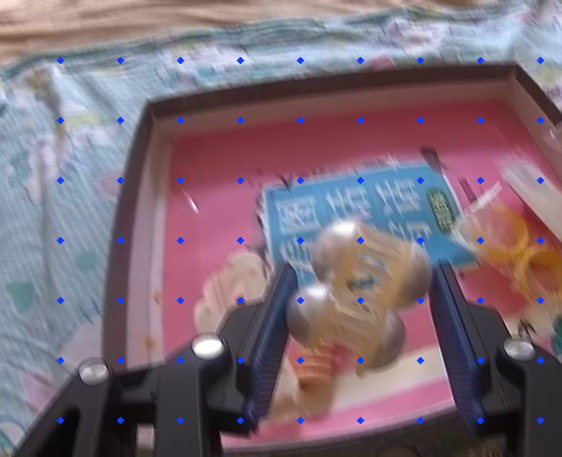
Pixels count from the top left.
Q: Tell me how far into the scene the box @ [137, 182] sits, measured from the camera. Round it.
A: I'd say 24cm.
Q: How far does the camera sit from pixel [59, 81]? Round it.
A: About 36cm from the camera.
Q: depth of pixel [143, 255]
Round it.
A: Maybe 23cm.
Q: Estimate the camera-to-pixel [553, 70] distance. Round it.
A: About 29cm.
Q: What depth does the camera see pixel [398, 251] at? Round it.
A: Around 11cm.
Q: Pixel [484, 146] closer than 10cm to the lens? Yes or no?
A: No.
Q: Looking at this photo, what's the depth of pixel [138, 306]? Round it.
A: Depth: 21cm.
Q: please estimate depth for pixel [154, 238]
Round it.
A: Around 25cm.
